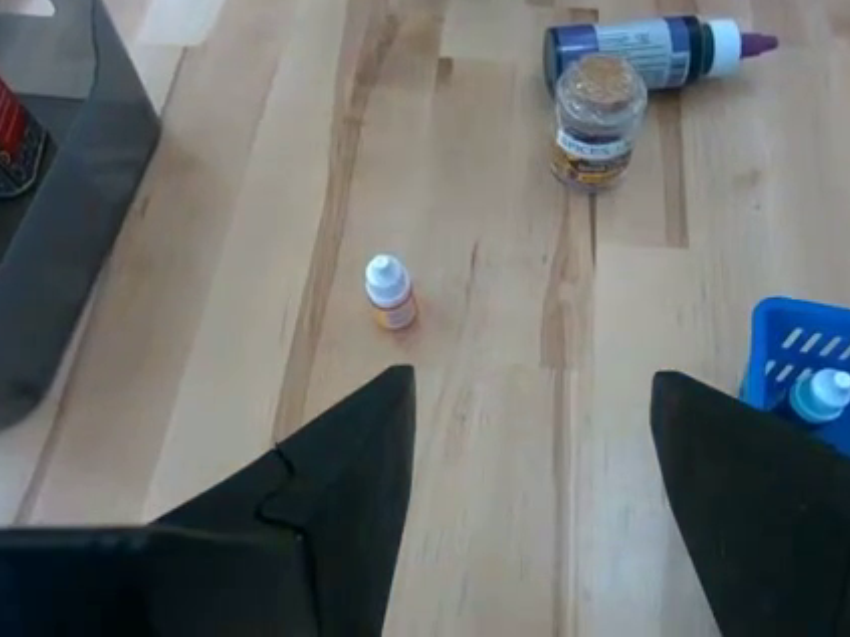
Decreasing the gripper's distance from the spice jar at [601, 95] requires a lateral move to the right.
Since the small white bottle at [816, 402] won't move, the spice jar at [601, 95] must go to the right in the image to meet it.
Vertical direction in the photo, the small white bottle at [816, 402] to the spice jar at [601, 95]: up.
